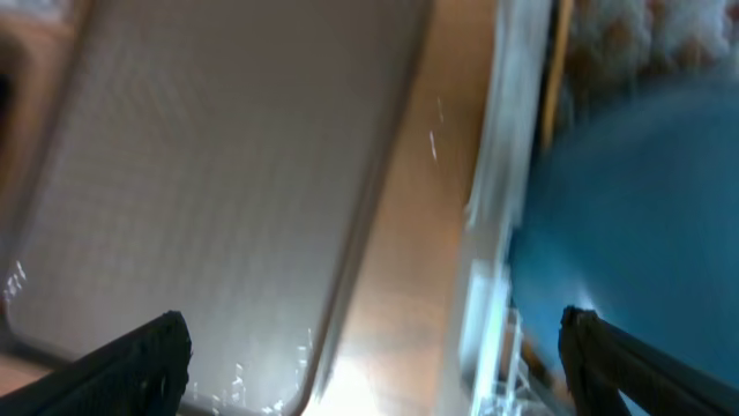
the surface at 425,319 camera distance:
11in
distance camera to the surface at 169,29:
13in
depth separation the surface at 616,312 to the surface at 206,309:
5in
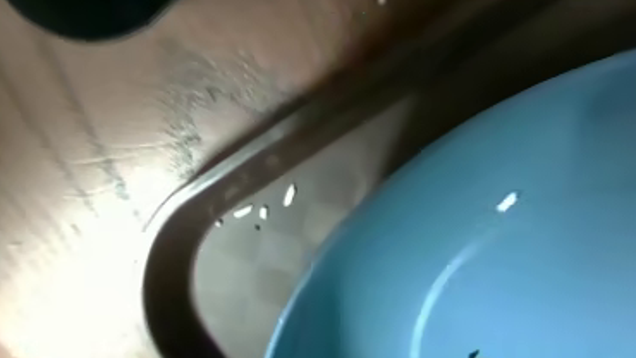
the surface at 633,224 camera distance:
6in
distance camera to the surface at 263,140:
7in
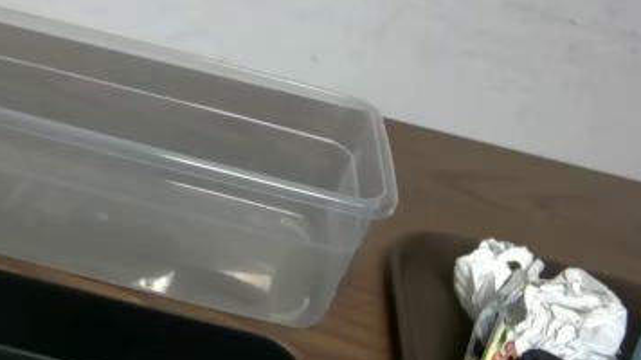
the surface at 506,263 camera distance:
15in
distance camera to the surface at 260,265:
12in
